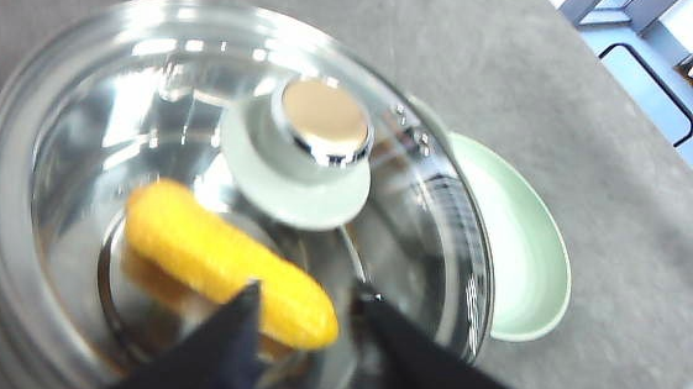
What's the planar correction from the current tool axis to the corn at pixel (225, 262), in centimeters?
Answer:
4.2 to the left / 6.8 down
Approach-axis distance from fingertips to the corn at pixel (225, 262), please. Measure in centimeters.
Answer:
14.4
